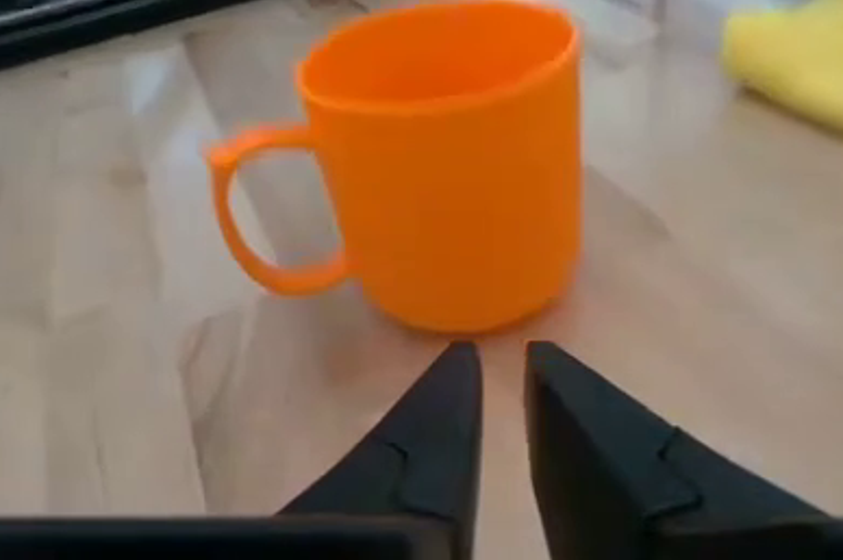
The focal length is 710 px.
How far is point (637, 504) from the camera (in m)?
0.064
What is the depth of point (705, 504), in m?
0.061
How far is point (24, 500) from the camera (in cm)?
21.4
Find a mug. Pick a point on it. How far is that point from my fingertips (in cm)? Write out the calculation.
Where the fingertips would meet: pixel (513, 366), depth ~ 10.9 cm
Mug: pixel (450, 157), depth ~ 18.9 cm
Forward = object depth - fingertip depth = 18.9 - 10.9 = 8.0 cm
Right of the fingertips ~ -0.9 cm
Down from the fingertips ~ -4.2 cm
Distance = sqrt(forward**2 + right**2 + down**2) = sqrt(8.0**2 + (-0.9)**2 + (-4.2)**2) = 9.1 cm
